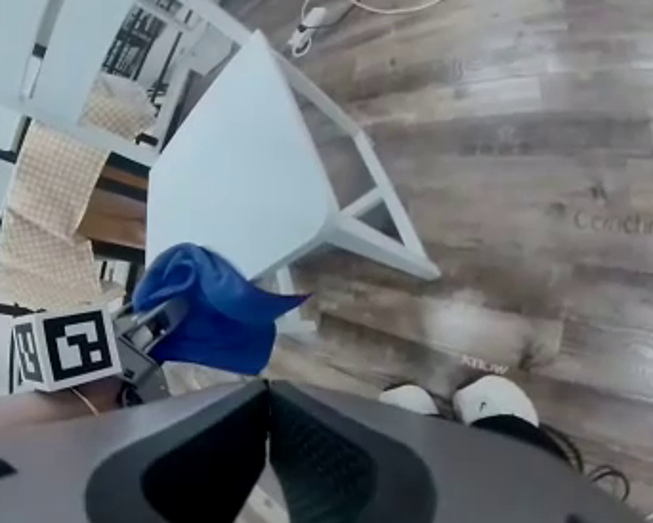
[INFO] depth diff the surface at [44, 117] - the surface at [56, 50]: 8.1 centimeters
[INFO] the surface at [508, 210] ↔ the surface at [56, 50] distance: 87.0 centimeters
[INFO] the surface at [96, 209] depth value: 135.1 centimeters
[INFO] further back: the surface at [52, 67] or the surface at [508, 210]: The surface at [508, 210]
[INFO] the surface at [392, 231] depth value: 67.4 centimeters
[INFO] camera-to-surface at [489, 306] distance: 53.1 centimeters
